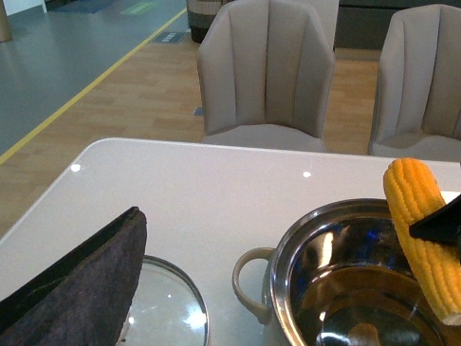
Sideways move to line up with the corn @ [413, 192], please. In mm, please. Reply in plain English.
119 millimeters right.
Estimate the vertical offset, in the gripper's frame, from the end-effector axis to the pot @ [343, 301]. In mm, please. Reply in plain English.
Roughly 301 millimeters down.
What lateral correction lines the TCP up with the pot @ [343, 301] in mm? Reply in plain English.
Just about 80 millimeters right.
Ignoring left-right and up-down, how far ahead of the fingers along the gripper's pointing direction is the corn @ [413, 192] in mm? Reply in plain English.
Around 184 millimeters to go.
After a 400 millimeters push forward along its pointing axis, is the end effector still shy of the pot @ [343, 301]?
no
